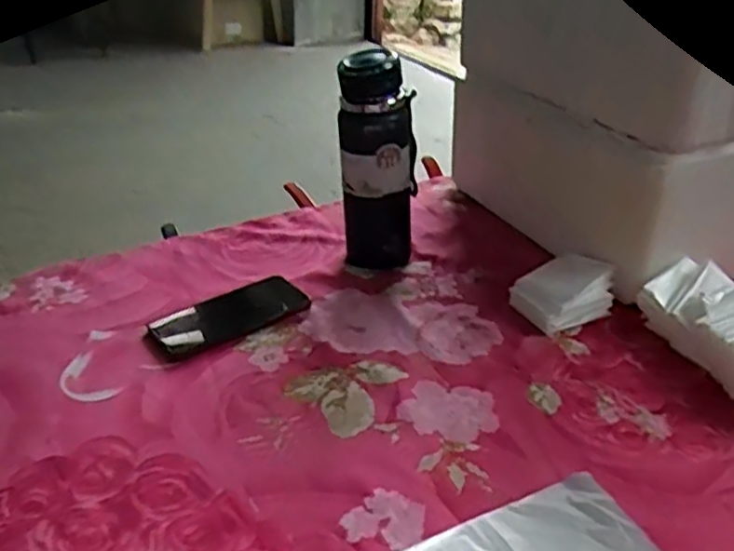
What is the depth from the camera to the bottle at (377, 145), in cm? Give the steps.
Edge pixels: (375, 47), (381, 270)
Actual size across the view ≈ 24.7 cm
Size in pixels = √((381 − 375)² + (270 − 47)²) = 223 px
Focal length ≈ 730 px
Depth = focal length × actual size ÷ size in pixels = 730 × 24.7 ÷ 223 = 80.9 cm
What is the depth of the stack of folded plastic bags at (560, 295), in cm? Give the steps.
Edge pixels: (511, 306), (613, 267)
Actual size across the view ≈ 11.4 cm
Size in pixels = √((613 − 511)² + (306 − 267)²) = 109 px
Depth = focal length × actual size ÷ size in pixels = 730 × 11.4 ÷ 109 = 76.3 cm
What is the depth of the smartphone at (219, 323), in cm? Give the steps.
Edge pixels: (155, 345), (303, 292)
Actual size across the view ≈ 16.9 cm
Size in pixels = √((303 − 155)² + (345 − 292)²) = 157 px
Depth = focal length × actual size ÷ size in pixels = 730 × 16.9 ÷ 157 = 78.6 cm
